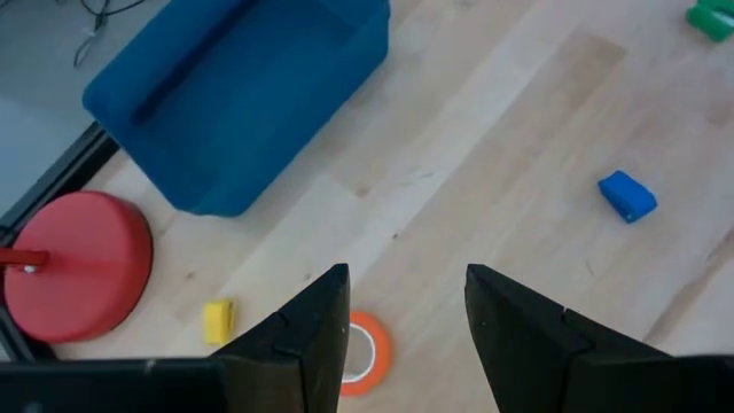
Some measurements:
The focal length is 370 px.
The camera is separated from the spot at x=112, y=168 by 401 mm.
In camera coordinates, the spot at x=194, y=184 has a depth of 370 mm.
Measured from the camera, the spot at x=43, y=110 is 1549 mm away.
Between the spot at x=57, y=135 and the spot at x=439, y=40, the one more in the foreground is the spot at x=439, y=40.
